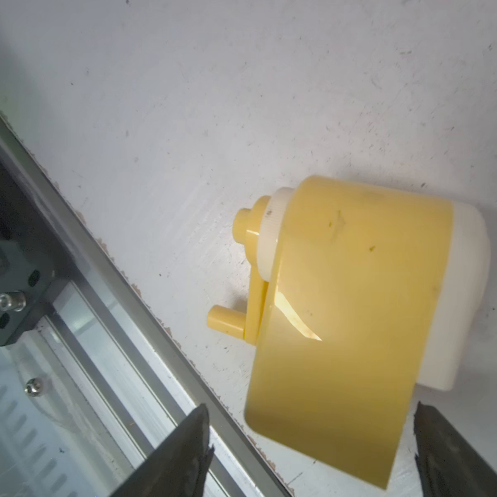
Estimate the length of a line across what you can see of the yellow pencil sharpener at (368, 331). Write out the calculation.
Actual span ≈ 7.6 cm
Endpoints: (248, 299), (461, 356)
Span in pixels = √((461 - 248)² + (356 - 299)²) = 220 px
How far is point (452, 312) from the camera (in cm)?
7.8
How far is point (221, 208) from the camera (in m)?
0.140
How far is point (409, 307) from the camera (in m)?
0.078
